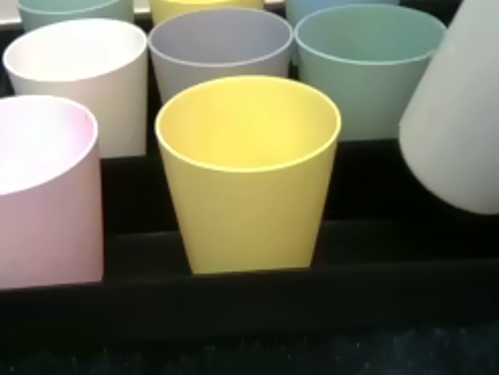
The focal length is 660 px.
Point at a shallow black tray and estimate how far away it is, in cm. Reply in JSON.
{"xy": [422, 264], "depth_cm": 27.1}
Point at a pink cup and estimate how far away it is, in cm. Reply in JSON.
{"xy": [7, 157], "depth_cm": 31.9}
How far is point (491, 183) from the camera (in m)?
0.239
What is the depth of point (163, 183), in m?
0.349
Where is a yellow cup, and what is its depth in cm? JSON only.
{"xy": [246, 126], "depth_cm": 31.6}
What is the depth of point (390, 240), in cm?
34.3
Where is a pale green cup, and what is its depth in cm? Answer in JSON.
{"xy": [368, 43], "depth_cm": 39.9}
